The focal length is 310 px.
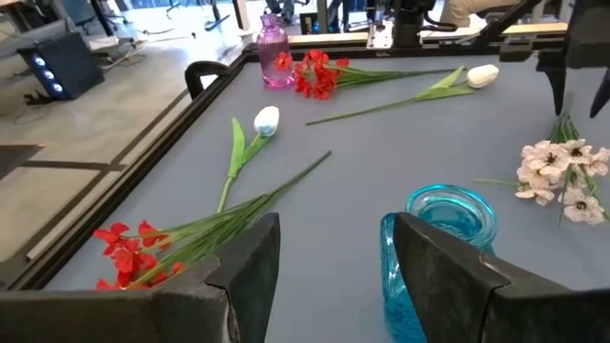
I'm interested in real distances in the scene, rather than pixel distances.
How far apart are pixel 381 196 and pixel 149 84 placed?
3412mm

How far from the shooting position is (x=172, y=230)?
31.3cm

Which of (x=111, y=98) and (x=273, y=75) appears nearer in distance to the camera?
(x=273, y=75)

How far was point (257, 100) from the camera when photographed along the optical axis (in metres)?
0.575

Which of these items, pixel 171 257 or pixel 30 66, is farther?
pixel 30 66

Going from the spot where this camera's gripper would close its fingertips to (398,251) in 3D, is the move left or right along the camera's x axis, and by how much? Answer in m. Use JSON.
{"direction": "right", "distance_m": 0.019}

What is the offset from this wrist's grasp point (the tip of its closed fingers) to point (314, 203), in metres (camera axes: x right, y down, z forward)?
(-0.003, 0.014, 0.245)

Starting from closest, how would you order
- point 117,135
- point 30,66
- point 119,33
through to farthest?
point 117,135 → point 30,66 → point 119,33

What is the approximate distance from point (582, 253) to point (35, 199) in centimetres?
251.1

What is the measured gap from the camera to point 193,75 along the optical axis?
64.9 cm

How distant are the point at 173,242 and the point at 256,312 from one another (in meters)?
0.278

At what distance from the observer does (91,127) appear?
2.557 m

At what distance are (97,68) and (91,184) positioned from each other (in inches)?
79.81

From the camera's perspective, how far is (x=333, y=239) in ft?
1.027

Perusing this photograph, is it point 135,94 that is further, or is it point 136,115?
point 135,94

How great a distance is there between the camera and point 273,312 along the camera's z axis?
0.261 meters

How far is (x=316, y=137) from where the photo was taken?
18.10 inches

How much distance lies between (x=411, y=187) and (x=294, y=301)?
0.610 ft

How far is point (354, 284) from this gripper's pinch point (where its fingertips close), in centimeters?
18.3

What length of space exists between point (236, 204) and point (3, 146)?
3179 mm

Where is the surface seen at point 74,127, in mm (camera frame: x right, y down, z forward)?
(-1985, -402, 2596)

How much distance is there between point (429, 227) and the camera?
0.092 meters

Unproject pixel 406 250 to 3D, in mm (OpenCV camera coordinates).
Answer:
(30, 23, 93)

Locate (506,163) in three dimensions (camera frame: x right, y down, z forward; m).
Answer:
(0.240, -0.013, 0.371)

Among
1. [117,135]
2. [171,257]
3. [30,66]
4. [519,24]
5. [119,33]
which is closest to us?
[171,257]

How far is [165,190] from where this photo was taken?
0.404m

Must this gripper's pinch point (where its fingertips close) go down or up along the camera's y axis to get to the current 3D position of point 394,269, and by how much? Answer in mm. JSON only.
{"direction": "down", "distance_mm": 39}
